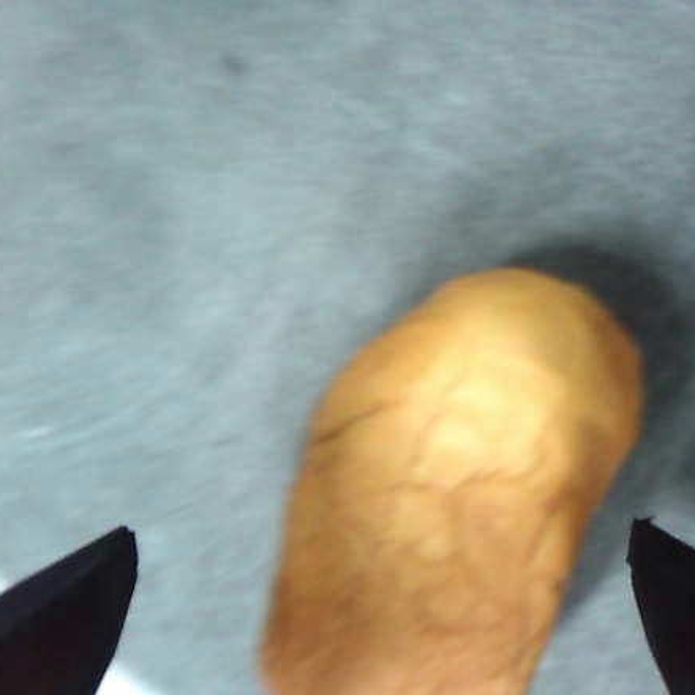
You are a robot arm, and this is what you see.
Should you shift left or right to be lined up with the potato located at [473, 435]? Right!
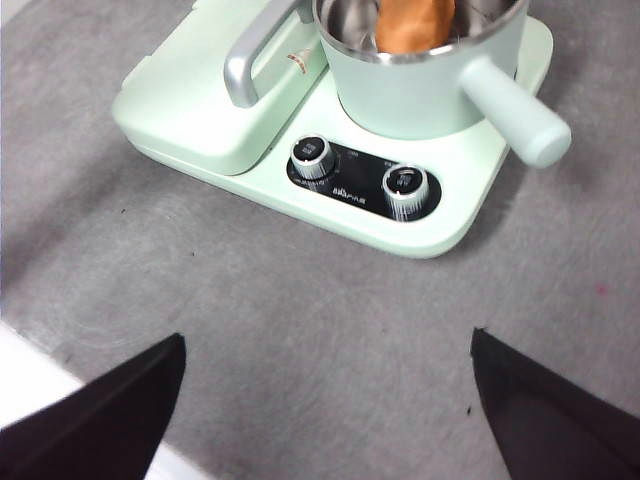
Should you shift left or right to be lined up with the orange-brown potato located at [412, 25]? Right!
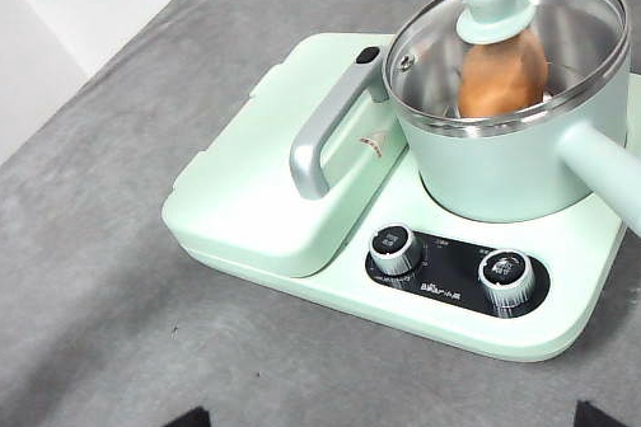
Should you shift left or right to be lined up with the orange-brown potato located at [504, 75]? Right!
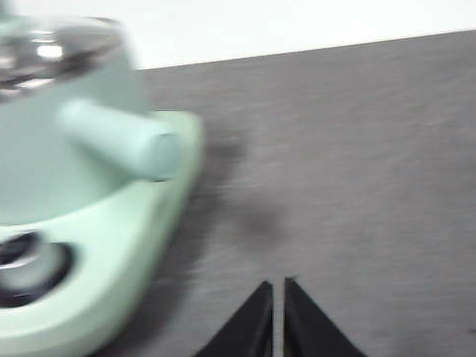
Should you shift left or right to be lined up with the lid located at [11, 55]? Left!
